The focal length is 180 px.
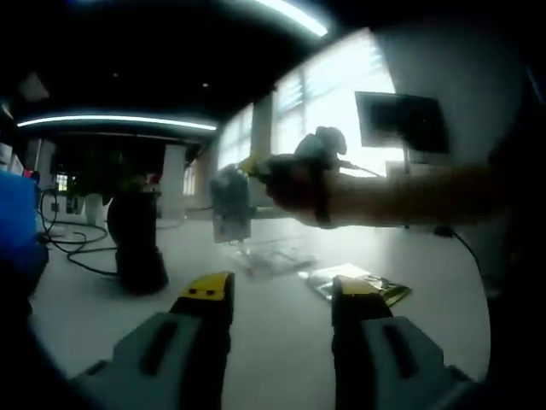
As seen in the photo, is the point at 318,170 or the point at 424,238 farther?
the point at 424,238

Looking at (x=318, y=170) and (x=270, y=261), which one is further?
(x=270, y=261)

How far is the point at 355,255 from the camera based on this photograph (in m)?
0.423

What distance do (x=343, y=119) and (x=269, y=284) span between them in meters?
1.873

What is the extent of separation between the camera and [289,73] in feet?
7.434

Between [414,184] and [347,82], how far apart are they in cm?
199.4

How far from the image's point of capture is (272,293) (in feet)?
0.832

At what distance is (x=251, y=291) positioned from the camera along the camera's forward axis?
26.1cm

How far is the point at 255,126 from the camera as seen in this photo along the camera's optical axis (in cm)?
306.8

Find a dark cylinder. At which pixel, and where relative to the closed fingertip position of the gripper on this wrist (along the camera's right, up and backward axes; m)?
(136,244), offset (-0.217, -0.008, -0.084)

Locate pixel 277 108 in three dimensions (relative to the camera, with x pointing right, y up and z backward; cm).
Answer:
(-2.7, 156.8, -257.2)

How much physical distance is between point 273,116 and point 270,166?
2.743m

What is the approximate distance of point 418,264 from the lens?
27.8 centimetres

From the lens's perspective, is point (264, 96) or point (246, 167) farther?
point (264, 96)

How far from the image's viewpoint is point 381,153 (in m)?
1.337

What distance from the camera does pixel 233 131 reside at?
3.772 meters

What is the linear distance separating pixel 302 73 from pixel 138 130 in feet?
10.398

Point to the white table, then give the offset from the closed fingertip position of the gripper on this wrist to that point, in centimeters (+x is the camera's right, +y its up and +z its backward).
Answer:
(281, 342), offset (0.5, -8.0, -1.3)

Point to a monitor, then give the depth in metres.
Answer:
[402,120], 0.824 metres

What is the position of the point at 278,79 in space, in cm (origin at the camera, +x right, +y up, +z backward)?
(-1.4, 214.6, -248.6)
